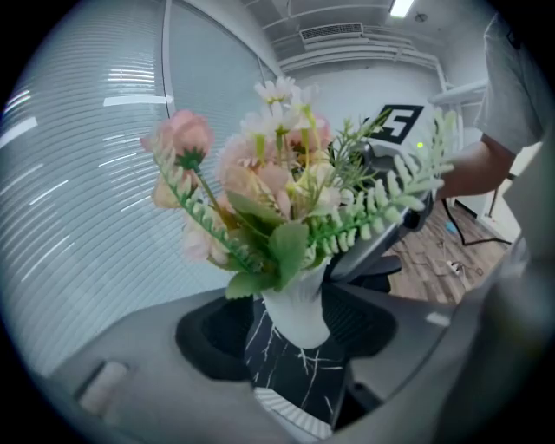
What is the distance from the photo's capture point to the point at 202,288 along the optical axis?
453mm

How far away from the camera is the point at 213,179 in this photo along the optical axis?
1.749ft

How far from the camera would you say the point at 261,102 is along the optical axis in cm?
93.6

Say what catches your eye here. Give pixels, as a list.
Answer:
- small white ribbed vase [297,308]

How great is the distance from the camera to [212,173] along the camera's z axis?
0.522m

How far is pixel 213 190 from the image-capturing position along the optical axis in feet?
1.738

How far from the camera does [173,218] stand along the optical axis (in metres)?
0.373

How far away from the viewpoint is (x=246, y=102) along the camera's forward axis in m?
0.741
